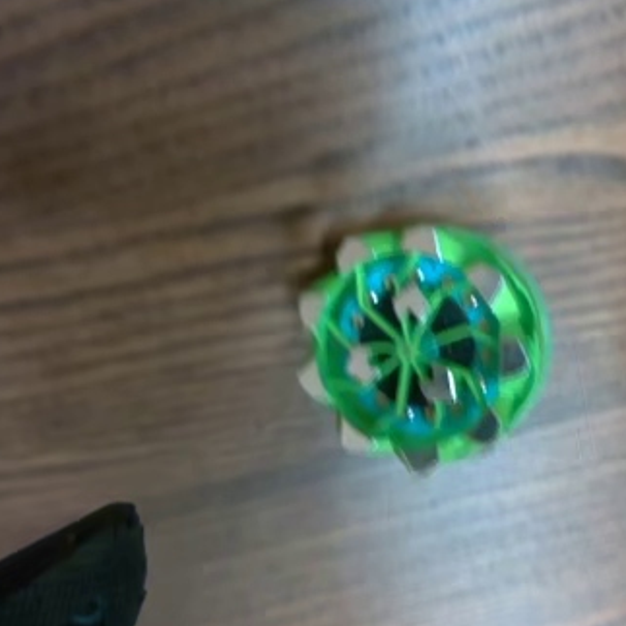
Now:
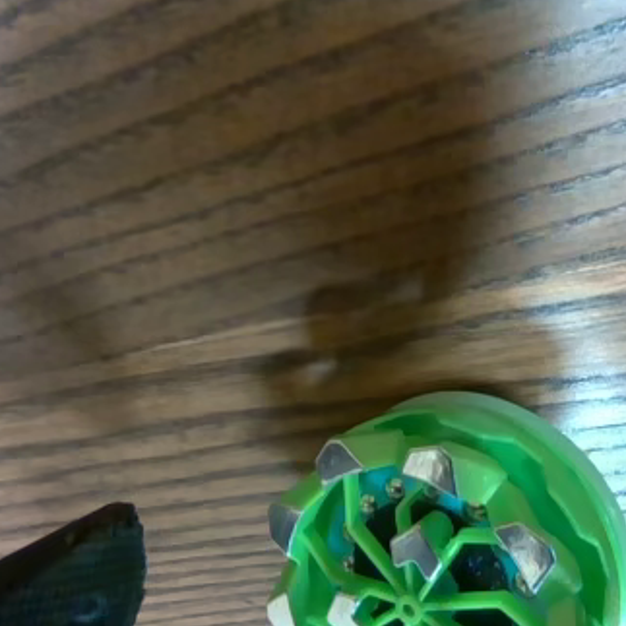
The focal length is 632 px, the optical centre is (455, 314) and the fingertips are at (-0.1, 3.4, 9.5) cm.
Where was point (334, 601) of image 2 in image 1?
[350, 357]
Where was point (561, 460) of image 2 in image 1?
[499, 252]
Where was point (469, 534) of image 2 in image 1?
[447, 290]
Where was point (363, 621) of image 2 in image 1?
[373, 363]
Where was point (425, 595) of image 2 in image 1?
[418, 337]
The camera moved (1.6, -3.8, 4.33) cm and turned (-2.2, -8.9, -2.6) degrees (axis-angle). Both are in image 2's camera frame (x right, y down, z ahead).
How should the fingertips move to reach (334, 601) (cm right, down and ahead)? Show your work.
In image 1: (350, 357)
Lens distortion: small
With the camera's turn undone = (350, 357) rotated by (2.2, 8.9, 2.6) degrees = (448, 330)
Disparity in y = 330 - 601 = -271 px
Pixels from centre = 330 - 314 = 16 px
Depth = (focal length × move down - pixels from centre × move ahead) / disparity = (632 × (-3.8) - 16 × 4.33) / (-271) = (-2401.6 - 69.28) / (-271) = -2470.88 / (-271) = 9.1 cm
Right of the camera = (x - centre x) × depth / focal length = (334 - 455) × 9.1 / 632 = -1.7 cm
Down from the camera = (y - centre y) × depth / focal length = (601 - 314) × 9.1 / 632 = 4.1 cm
From the fingertips = (right, down, depth) - fingertips = (-1.7, 4.1, 9.1) - (-0.1, 3.4, 9.5) = (-1.6, 0.7, -0.4) cm
Would closing now pinch that exact spot? yes
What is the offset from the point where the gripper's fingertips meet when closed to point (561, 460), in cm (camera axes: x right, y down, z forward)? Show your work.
In image 1: (499, 252)
Lens distortion: small
With the camera's turn undone = (499, 252) rotated by (2.2, 8.9, 2.6) degrees = (603, 230)
Disparity in y = 230 - 460 = -230 px
Pixels from centre = 230 - 314 = -84 px
Depth = (focal length × move down - pixels from centre × move ahead) / disparity = (632 × (-3.8) - (-84) × 4.33) / (-230) = (-2401.6 - (-363.72)) / (-230) = -2037.88 / (-230) = 8.9 cm
Right of the camera = (x - centre x) × depth / focal length = (561 - 455) × 8.9 / 632 = 1.5 cm
Down from the camera = (y - centre y) × depth / focal length = (460 - 314) × 8.9 / 632 = 2.1 cm
From the fingertips = (right, down, depth) - fingertips = (1.5, 2.1, 8.9) - (-0.1, 3.4, 9.5) = (1.6, -1.3, -0.6) cm
Would closing now pinch that exact spot? maybe
